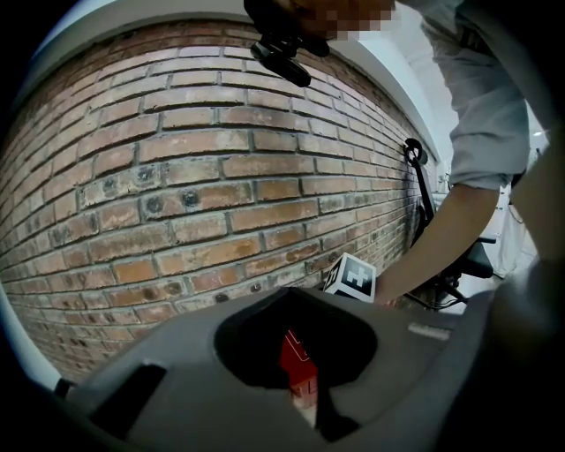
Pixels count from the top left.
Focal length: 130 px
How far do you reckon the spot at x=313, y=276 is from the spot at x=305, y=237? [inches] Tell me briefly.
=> That's roughly 5.6 in.
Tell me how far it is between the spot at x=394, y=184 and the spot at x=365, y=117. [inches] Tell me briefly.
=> Roughly 15.2 in in a straight line.
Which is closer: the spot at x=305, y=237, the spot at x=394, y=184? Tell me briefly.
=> That would be the spot at x=305, y=237.
